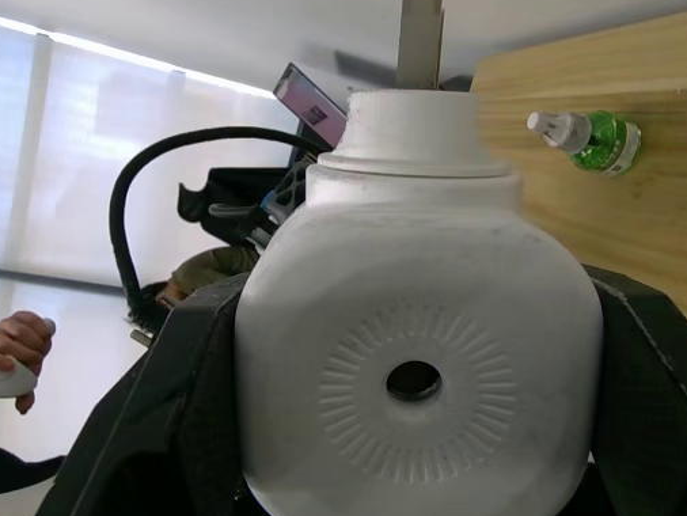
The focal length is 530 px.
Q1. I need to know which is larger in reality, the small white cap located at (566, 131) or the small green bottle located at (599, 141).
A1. small green bottle

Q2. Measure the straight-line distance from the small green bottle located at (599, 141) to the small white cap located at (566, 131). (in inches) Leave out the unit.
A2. 1.2

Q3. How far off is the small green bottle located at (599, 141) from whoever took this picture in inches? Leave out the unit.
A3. 15.2

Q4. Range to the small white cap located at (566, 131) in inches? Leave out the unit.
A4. 14.7

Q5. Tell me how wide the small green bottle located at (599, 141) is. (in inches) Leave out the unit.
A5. 1.6

